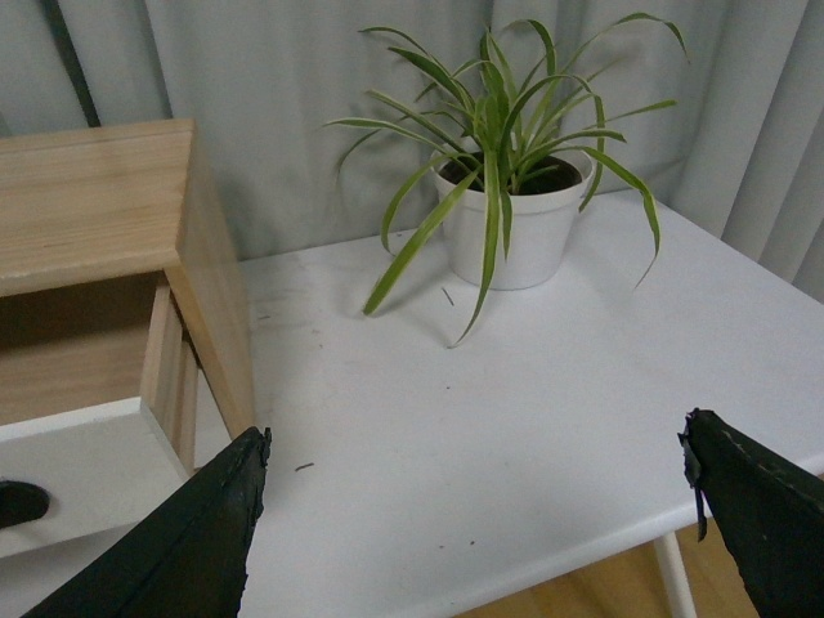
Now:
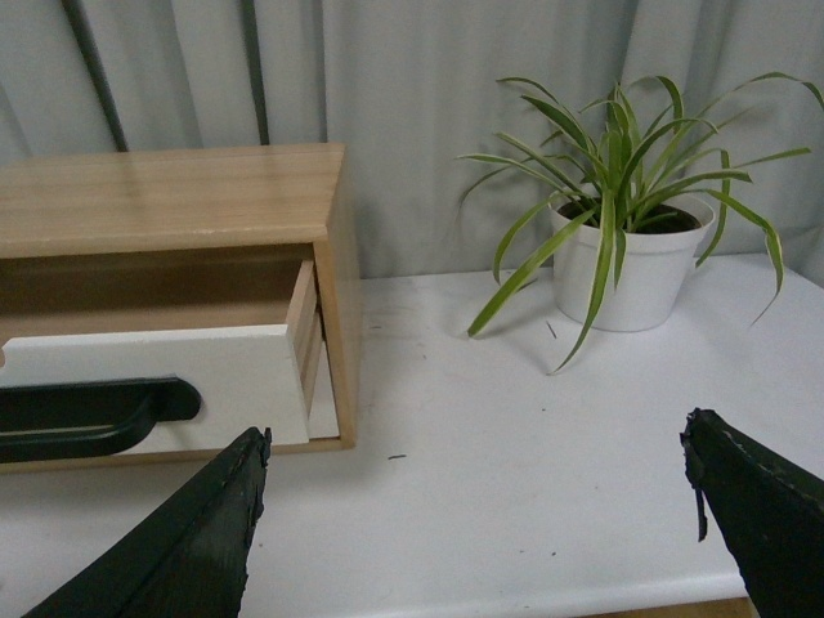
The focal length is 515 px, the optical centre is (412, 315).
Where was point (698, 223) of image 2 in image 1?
[578, 175]
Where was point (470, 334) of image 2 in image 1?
[366, 313]
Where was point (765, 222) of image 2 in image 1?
[640, 182]
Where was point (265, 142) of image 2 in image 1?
[93, 119]
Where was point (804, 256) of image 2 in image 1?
[672, 188]
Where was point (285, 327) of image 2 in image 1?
[138, 401]
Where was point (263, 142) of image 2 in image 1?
[90, 120]
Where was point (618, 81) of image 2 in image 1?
[489, 27]
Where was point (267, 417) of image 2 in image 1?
[137, 495]
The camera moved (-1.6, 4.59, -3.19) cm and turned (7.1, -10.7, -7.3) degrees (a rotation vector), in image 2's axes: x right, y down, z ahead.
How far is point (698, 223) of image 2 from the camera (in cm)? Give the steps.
Same point in image 1: (578, 175)
Lens distortion: small
Without the rotation = (578, 175) rotated by (-7.1, 10.7, 7.3) degrees = (701, 262)
Disparity in y = 262 - 223 = 39 px
Pixels from centre = 262 - 315 = -53 px
Depth = (focal length * move down - pixels from centre * move ahead) / disparity = (515 * 4.59 - (-53) * (-3.19)) / 39 = (2363.85 - 169.07) / 39 = 2194.78 / 39 = 56.3 cm
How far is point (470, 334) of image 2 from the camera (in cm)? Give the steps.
Same point in image 1: (366, 313)
Lens distortion: small
Without the rotation = (366, 313) rotated by (-7.1, 10.7, 7.3) degrees = (459, 377)
Disparity in y = 377 - 334 = 43 px
Pixels from centre = 377 - 315 = 62 px
Depth = (focal length * move down - pixels from centre * move ahead) / disparity = (515 * 4.59 - 62 * (-3.19)) / 43 = (2363.85 - (-197.78)) / 43 = 2561.63 / 43 = 59.6 cm
